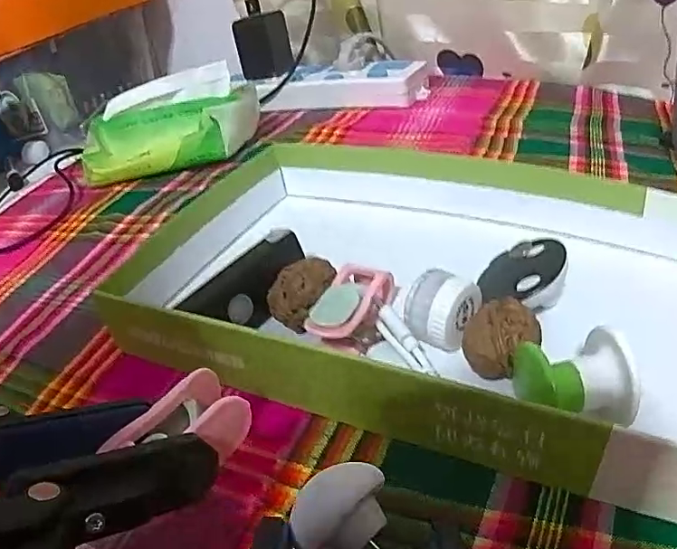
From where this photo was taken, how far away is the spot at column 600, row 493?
It's roughly 0.141 m from the lens.
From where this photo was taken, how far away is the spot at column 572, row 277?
It's roughly 0.235 m from the lens.
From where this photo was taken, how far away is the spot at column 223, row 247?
It's roughly 0.294 m from the lens.
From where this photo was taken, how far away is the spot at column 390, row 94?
It's roughly 0.464 m from the lens.
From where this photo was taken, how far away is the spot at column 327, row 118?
It's roughly 0.468 m from the lens.
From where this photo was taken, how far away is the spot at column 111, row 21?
It's roughly 0.574 m from the lens.
